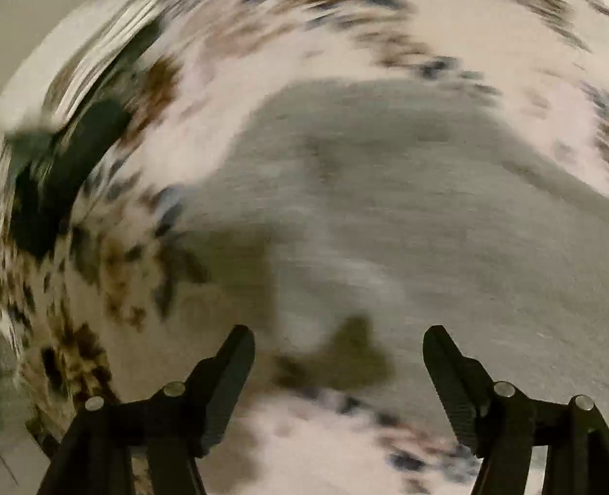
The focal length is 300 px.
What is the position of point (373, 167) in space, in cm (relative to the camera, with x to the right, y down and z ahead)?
(4.6, -5.5, 19.5)

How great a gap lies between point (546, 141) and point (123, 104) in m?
0.440

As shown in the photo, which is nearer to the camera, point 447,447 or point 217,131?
point 447,447

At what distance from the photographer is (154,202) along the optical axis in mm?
233

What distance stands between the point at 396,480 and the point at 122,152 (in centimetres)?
38.0

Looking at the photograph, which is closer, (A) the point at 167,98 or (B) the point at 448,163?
(B) the point at 448,163

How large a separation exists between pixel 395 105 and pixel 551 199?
0.469 ft

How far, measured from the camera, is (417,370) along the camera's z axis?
17.9 centimetres

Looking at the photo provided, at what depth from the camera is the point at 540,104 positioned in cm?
21.1

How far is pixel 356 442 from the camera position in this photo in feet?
0.581

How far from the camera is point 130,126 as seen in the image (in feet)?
0.844

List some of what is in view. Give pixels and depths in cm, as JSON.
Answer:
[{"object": "floral bedspread", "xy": [361, 465], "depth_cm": 17.4}, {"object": "grey fluffy pants", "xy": [456, 221], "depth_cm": 17.8}]

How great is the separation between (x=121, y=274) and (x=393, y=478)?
277 mm

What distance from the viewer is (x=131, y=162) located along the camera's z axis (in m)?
0.246

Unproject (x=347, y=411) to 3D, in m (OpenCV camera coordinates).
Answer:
(0.027, 0.113, 0.182)

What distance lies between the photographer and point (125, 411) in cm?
6.8

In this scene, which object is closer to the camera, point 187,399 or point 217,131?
point 187,399

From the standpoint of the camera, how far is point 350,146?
0.200 metres
